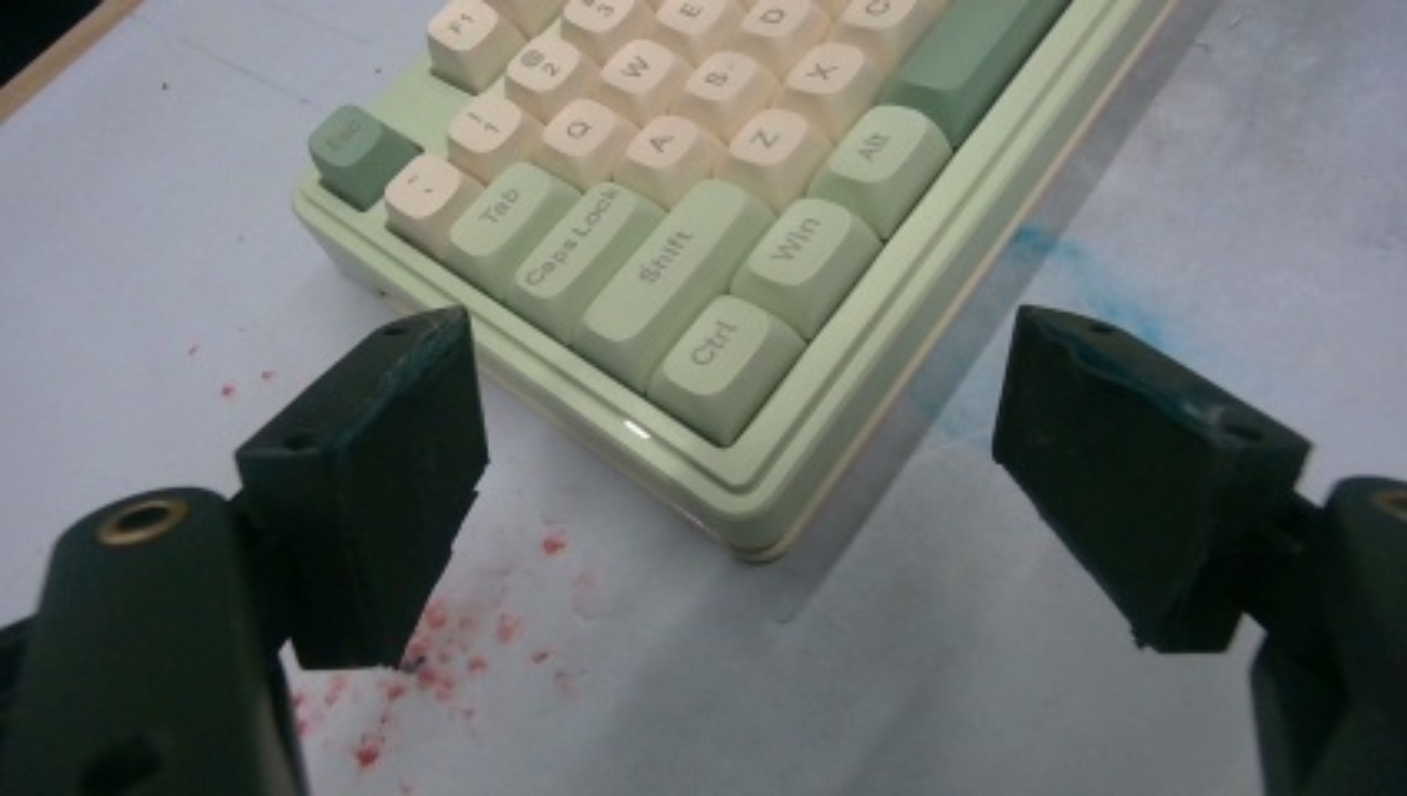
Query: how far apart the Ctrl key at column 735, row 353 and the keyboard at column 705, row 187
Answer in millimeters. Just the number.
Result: 36
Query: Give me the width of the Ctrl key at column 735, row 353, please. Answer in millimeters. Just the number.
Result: 17
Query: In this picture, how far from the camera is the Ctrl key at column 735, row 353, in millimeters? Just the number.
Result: 116
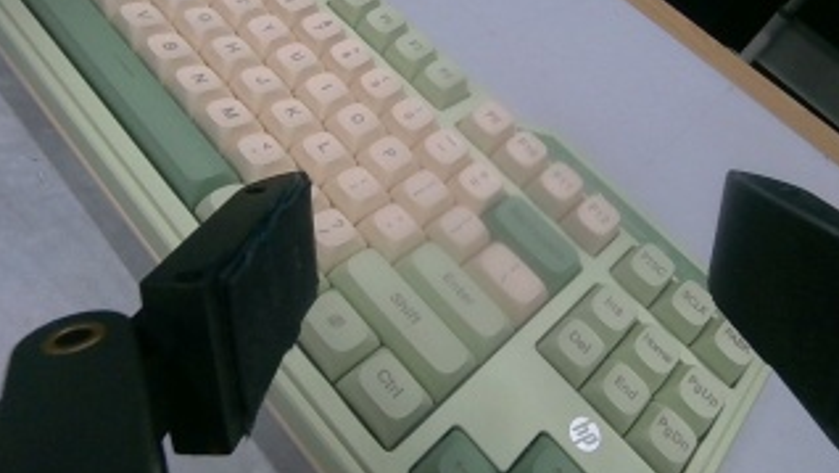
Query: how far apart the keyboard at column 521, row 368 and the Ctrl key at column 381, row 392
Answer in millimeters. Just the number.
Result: 47
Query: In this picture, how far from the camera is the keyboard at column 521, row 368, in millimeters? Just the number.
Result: 180
